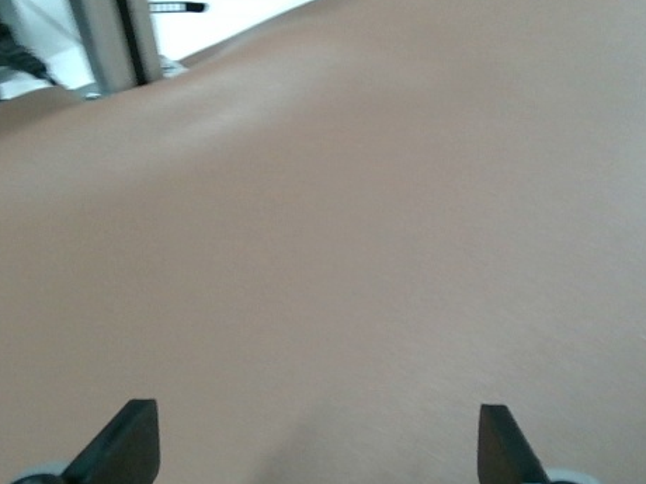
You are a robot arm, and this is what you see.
Tell me the distance from the viewpoint to pixel <525, 303>. I need it in millimeters. Maybe 274 mm.
Find the distance between pixel <58, 185> and the camera. I need it in millimeters. About 324 mm.
How far does pixel <306, 247> sit from pixel <128, 28>, in millimeters? About 182 mm, straight-line.
So how much further back is pixel <128, 28> than pixel <253, 427>, then, in millimeters? The gap is 112 mm.
Estimate how far pixel <479, 212> lies from pixel <525, 303> in the physical scene. I need it in millimeters. Close to 67 mm.
What's the z-distance of pixel <479, 212> from the camera, in millimeters? Its depth is about 317 mm.
Give me the depth of pixel <378, 148>. I need it in millimeters. Around 356 mm.
Checking: how far is pixel <306, 247> from my camera right now, in millimeters? About 297 mm.
